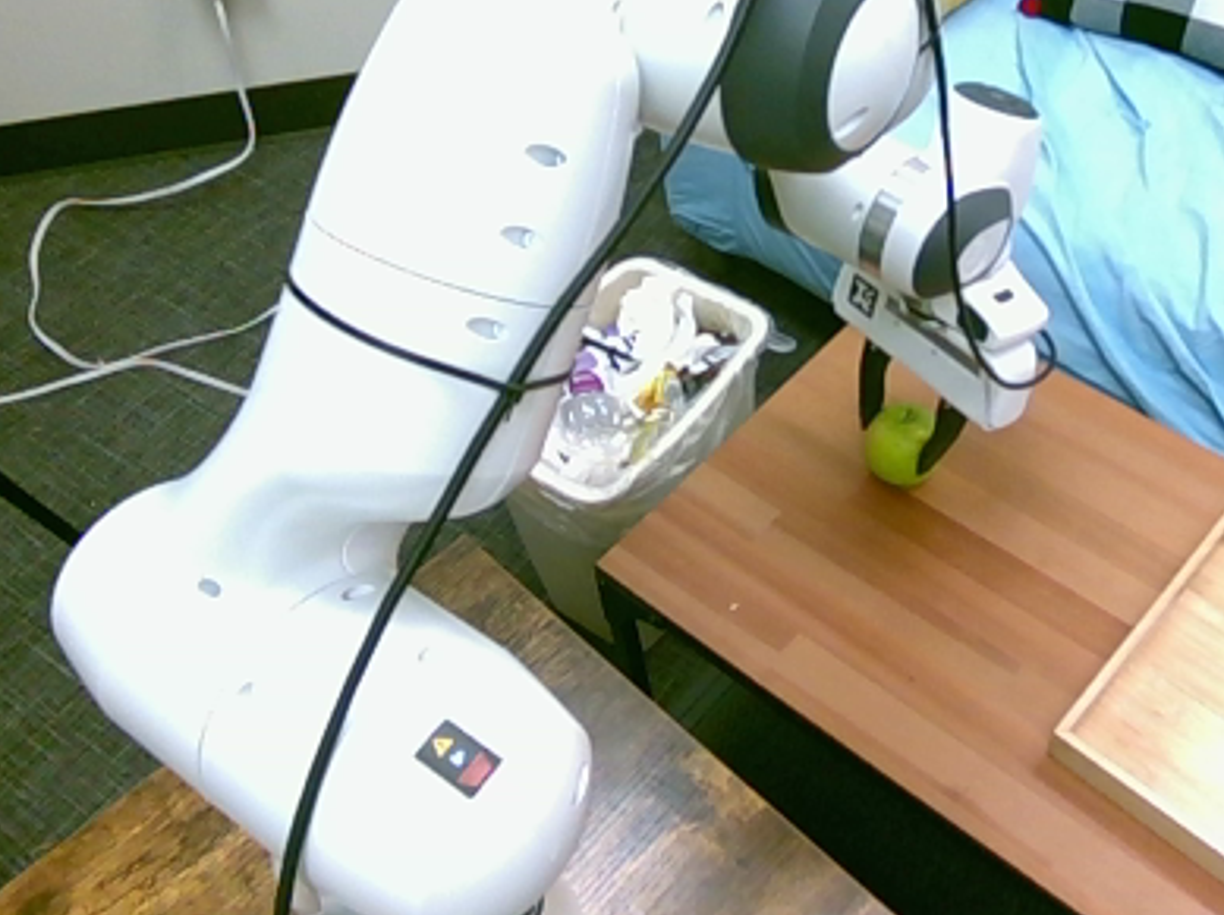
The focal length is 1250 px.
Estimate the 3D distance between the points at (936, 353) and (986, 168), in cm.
19.5
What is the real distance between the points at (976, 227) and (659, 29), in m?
0.417
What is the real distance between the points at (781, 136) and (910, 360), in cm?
58.4
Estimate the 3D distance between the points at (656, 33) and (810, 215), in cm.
41.5
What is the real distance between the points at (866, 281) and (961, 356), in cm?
11.7
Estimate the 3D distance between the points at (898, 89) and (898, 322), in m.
0.569
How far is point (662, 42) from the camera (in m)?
0.490
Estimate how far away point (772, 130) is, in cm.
48.5
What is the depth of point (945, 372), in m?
1.024
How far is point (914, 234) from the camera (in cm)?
85.6
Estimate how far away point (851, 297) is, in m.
1.091
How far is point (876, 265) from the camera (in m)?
0.887
